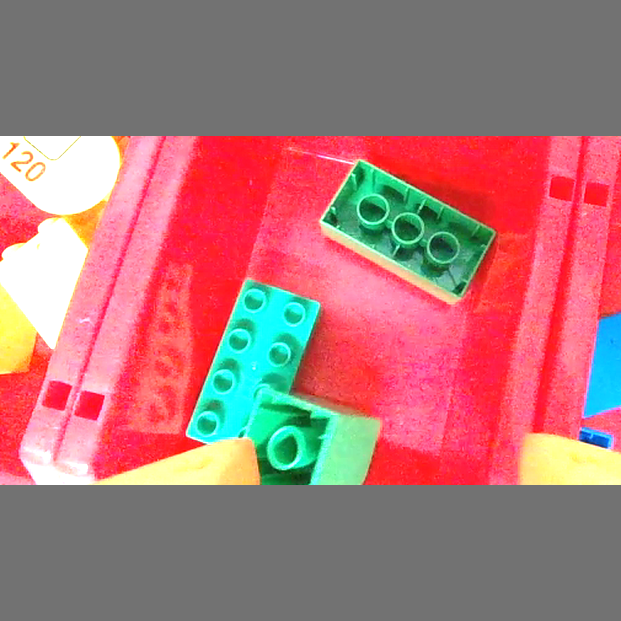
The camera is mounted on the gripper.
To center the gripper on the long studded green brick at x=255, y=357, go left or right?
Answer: left
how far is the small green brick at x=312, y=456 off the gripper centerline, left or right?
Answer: left by 2.5 cm
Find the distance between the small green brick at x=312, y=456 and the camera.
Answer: approximately 16.4 cm
